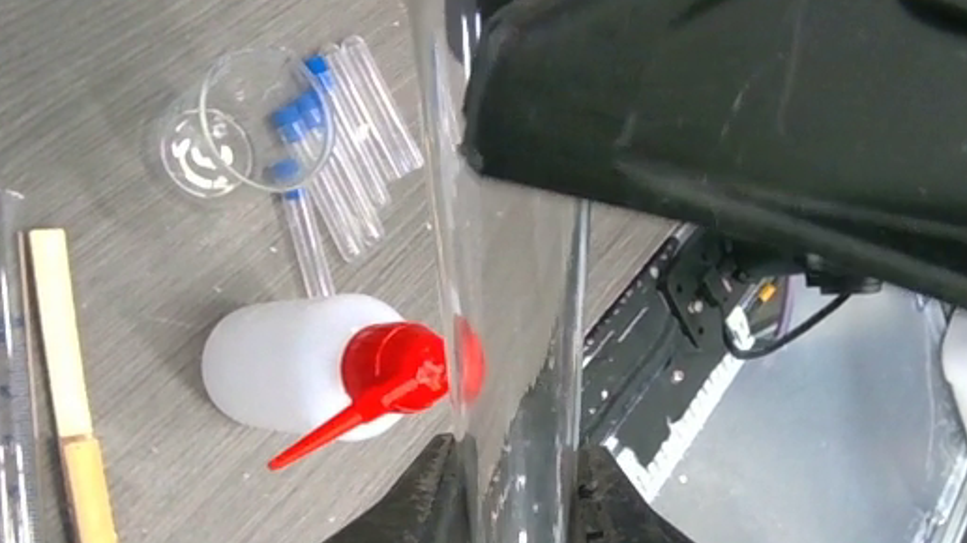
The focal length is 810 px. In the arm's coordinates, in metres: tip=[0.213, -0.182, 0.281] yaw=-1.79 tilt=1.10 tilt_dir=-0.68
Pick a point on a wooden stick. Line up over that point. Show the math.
Wooden stick: at (49, 244)
Going straight down, the gripper lands at: (117, 418)
Gap right in the picture ≈ -0.030 m
Gap up in the picture ≈ 0.071 m
Picture right, in the arm's axes = (cos(yaw), sin(yaw)) = (cos(-1.79), sin(-1.79)) = (-0.217, -0.976)
Picture up, in the arm's axes = (-sin(yaw), cos(yaw)) = (0.976, -0.217)
Move = gap right * picture right + gap up * picture up = -0.030 * (-0.217, -0.976) + 0.071 * (0.976, -0.217) = (0.076, 0.014) m
New position = tip + move = (0.213, -0.182) + (0.076, 0.014) = (0.289, -0.168) m
Length of the move = sqrt(0.076^2 + 0.014^2) = 0.077 m
Lined up to begin with (within 0.02 m)? 0.077 >= 0.02, so no
